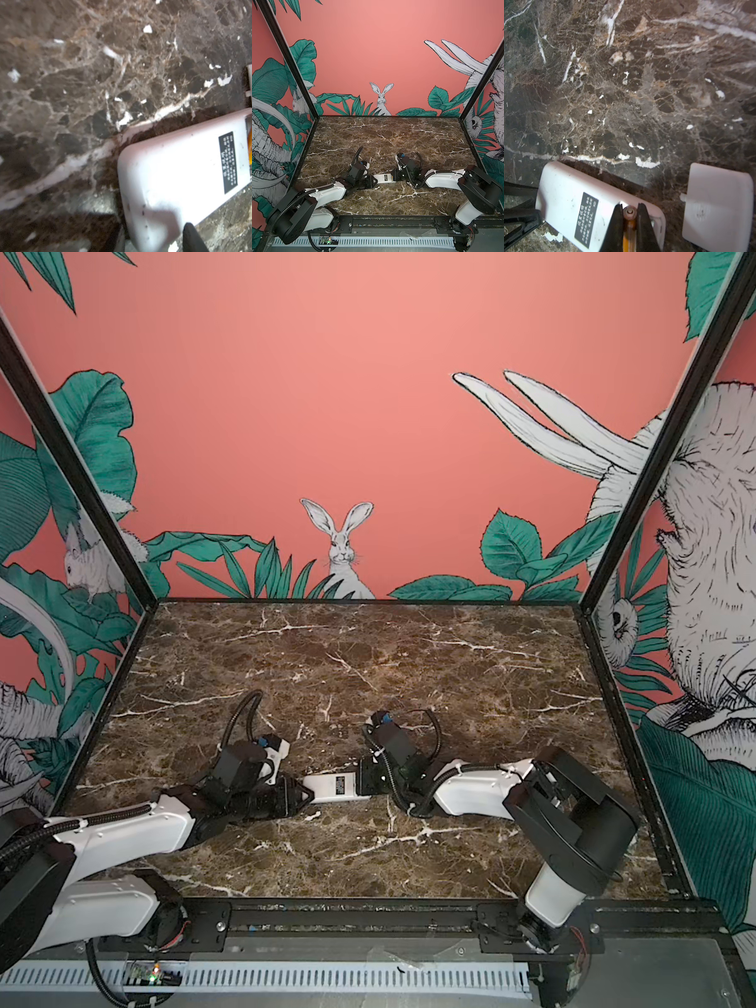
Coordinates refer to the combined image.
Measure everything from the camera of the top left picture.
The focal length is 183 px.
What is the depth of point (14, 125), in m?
0.07
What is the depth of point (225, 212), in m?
0.15
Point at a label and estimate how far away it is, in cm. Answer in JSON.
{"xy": [228, 162], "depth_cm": 12.3}
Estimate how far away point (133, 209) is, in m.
0.09
